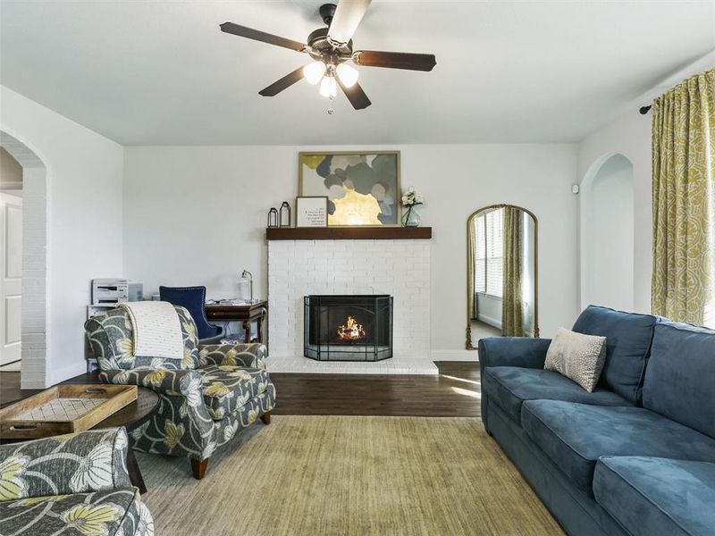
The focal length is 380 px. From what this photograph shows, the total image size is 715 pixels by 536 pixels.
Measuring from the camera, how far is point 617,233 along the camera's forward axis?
447 centimetres

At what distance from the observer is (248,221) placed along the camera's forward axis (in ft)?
15.5

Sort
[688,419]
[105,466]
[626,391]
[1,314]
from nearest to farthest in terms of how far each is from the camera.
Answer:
1. [105,466]
2. [688,419]
3. [626,391]
4. [1,314]

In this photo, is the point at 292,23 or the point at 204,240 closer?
the point at 292,23

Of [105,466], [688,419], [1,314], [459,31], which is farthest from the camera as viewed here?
[1,314]

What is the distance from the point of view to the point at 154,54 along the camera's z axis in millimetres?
2627

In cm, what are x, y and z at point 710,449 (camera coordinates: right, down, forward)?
(133, 69, 143)

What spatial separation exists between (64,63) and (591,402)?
4.09 m

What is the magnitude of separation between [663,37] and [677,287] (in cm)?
178

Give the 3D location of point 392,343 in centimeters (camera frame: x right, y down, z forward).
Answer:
(43, 92, 460)

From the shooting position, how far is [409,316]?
4.62 meters

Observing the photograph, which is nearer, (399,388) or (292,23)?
(292,23)

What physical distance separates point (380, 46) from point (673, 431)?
266 cm

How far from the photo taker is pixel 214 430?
2082 millimetres

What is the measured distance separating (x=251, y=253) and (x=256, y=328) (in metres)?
0.94

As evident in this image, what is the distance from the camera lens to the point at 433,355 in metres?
4.67

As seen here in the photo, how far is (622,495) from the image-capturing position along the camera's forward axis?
3.87 ft

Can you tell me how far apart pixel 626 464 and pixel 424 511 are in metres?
0.91

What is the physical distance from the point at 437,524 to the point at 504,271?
3535 mm

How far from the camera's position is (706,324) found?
2.74m

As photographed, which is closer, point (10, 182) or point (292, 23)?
point (292, 23)

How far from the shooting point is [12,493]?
1.13m

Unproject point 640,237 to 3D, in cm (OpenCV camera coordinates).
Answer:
(262, -29, 350)
